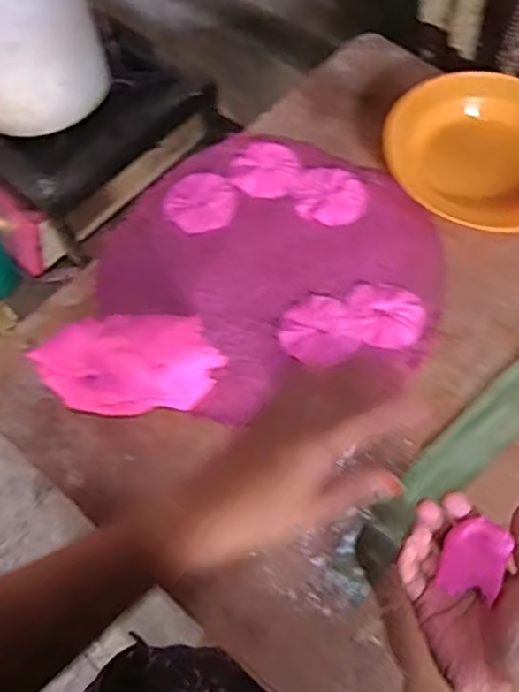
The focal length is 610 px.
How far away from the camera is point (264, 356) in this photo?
59.0cm

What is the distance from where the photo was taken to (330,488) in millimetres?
377

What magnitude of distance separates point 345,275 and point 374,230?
6.6cm

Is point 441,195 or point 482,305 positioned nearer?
point 482,305

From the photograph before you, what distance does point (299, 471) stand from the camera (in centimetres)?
37.5

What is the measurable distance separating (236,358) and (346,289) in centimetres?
13.3

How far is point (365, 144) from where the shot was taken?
70.2 cm

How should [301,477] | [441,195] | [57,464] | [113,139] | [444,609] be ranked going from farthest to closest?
[113,139] → [441,195] → [57,464] → [444,609] → [301,477]

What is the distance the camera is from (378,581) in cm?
50.3

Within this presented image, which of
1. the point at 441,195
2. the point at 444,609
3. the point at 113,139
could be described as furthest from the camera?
the point at 113,139

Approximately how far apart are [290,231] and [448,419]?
254mm

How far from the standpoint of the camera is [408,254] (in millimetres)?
634

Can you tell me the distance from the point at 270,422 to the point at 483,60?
56.2cm

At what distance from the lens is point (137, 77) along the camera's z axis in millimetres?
901

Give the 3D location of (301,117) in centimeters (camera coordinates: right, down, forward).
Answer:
(5.1, -27.0, 72.1)

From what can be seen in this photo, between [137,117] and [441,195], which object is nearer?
[441,195]

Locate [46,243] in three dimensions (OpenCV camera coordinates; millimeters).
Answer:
(-298, -144, 876)

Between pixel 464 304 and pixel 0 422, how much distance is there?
46.2 centimetres

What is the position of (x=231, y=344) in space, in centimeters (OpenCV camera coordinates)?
(-2.7, -0.2, 60.1)

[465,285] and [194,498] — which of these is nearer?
[194,498]

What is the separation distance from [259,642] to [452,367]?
0.297 meters

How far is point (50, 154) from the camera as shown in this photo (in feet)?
2.837

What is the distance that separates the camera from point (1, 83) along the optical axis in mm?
747
